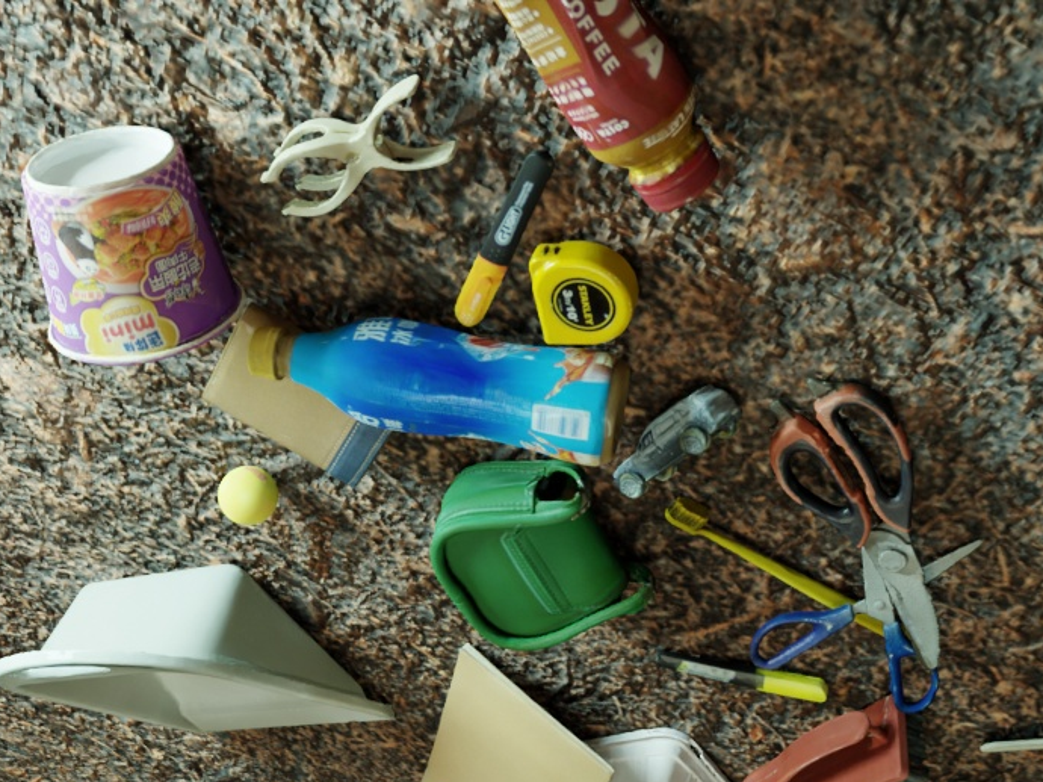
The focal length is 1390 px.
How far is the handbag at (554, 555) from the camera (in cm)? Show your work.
Opposite edges: (434, 573), (648, 573)
Actual size across the view ~ 13.8 cm
Size in pixels = 648 - 434 = 214 px
Distance = focal length * actual size / size in pixels = 1390 * 13.8 / 214 = 89.6 cm
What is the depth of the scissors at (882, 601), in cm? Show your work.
Opposite edges: (753, 633), (938, 687)
Actual size across the view ~ 12.2 cm
Size in pixels = sqrt((938 - 753)**2 + (687 - 633)**2) = 193 px
Distance = focal length * actual size / size in pixels = 1390 * 12.2 / 193 = 87.9 cm
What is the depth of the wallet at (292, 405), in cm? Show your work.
Opposite edges: (224, 345), (385, 442)
Actual size across the view ~ 11.7 cm
Size in pixels = sqrt((385 - 224)**2 + (442 - 345)**2) = 188 px
Distance = focal length * actual size / size in pixels = 1390 * 11.7 / 188 = 86.5 cm
